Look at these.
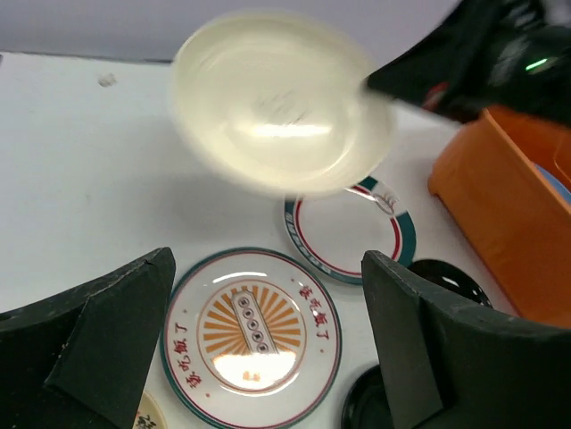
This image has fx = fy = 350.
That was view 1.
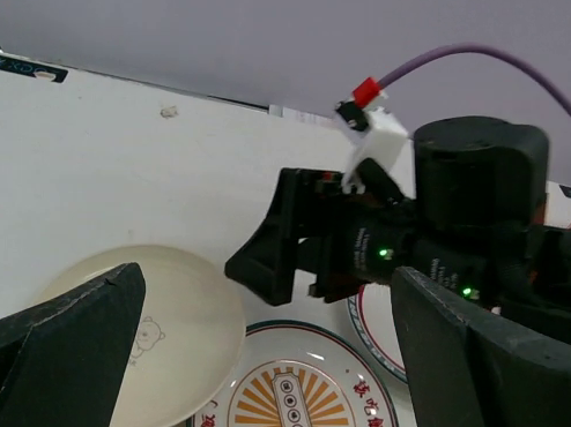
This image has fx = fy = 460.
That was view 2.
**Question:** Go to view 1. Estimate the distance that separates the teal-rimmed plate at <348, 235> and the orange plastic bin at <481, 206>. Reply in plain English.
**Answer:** Somewhere around 19.6 centimeters.

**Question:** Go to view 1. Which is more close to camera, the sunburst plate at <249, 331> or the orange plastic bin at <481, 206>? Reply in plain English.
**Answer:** That would be the sunburst plate.

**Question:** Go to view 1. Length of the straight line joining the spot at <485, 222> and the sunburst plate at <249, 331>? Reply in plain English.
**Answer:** Roughly 36.5 centimeters in a straight line.

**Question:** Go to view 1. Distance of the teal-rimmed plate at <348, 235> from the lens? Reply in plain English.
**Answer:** 50.3 centimeters, roughly.

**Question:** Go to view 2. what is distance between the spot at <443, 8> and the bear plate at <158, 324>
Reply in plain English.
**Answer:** Around 57.0 centimeters, point to point.

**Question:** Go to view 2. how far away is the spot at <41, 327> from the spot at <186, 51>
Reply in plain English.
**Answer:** It's about 66.3 centimeters.

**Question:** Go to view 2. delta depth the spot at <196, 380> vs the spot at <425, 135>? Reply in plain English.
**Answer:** About 15.0 centimeters further away.

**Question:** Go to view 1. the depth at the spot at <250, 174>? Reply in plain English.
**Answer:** It's 28.3 centimeters away.

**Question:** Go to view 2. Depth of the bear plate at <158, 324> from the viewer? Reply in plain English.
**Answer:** Roughly 43.6 centimeters from the viewpoint.

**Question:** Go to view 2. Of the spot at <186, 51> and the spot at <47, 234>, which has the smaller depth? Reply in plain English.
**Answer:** The spot at <47, 234> is in front.

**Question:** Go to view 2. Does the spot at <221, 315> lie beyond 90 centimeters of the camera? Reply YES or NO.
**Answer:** NO

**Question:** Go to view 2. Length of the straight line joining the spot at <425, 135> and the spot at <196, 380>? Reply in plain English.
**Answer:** I'd say 29.5 centimeters.

